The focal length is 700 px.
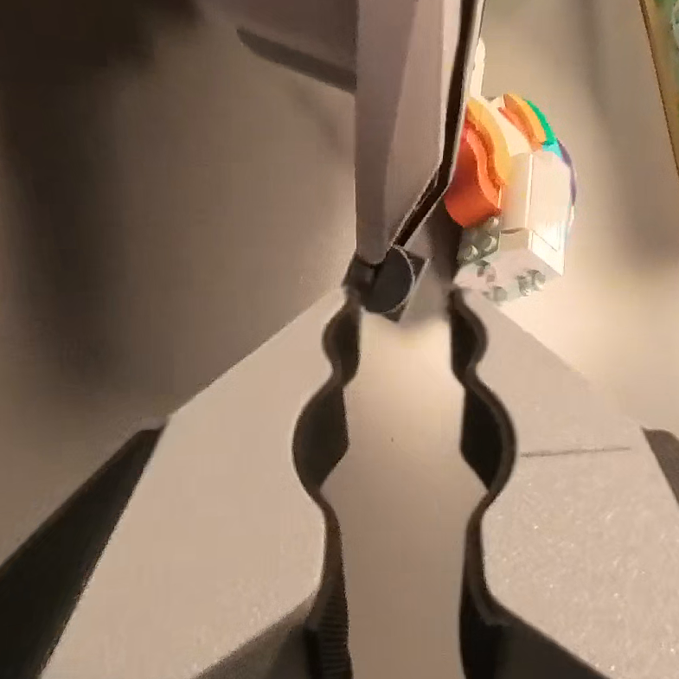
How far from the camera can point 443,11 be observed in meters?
0.131

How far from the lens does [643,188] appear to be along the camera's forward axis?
1.234 ft

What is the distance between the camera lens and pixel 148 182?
0.167 m

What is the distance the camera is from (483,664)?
75 millimetres

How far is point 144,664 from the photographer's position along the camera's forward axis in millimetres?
68

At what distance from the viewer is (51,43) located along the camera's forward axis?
16.0cm
